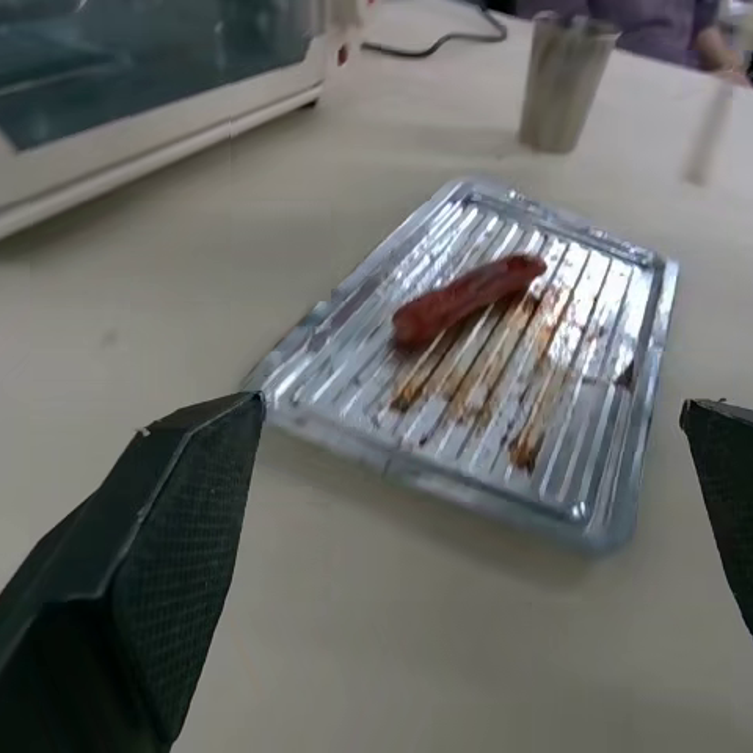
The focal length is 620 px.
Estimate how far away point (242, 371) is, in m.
0.25
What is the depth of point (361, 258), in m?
0.33
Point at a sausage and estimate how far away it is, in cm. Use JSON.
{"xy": [433, 312], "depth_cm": 28.3}
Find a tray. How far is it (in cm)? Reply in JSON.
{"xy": [516, 419], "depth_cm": 25.4}
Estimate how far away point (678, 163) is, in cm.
53.0
